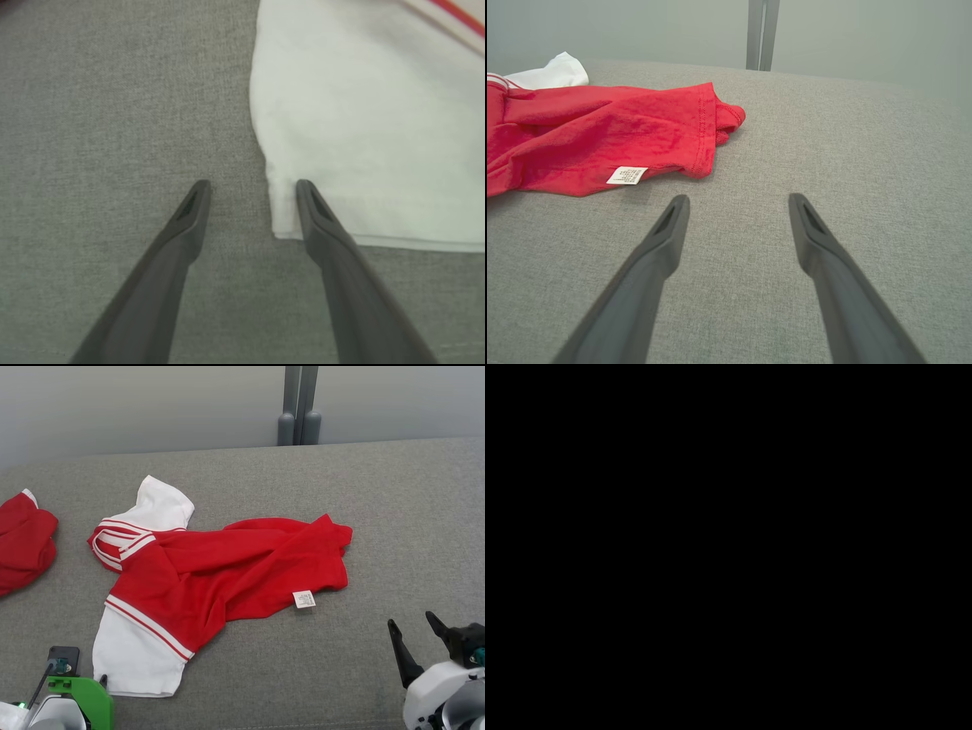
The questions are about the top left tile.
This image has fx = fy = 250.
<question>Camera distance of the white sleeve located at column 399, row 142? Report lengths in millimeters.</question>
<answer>97</answer>
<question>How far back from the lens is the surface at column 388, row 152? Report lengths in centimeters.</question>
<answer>9.7</answer>
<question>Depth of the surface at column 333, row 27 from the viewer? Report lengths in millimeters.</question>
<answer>105</answer>
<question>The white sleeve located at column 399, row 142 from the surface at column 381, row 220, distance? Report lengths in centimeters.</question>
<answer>3.2</answer>
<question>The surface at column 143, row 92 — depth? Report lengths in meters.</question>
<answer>0.114</answer>
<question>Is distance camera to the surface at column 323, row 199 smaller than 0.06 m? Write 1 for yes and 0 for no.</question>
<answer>0</answer>
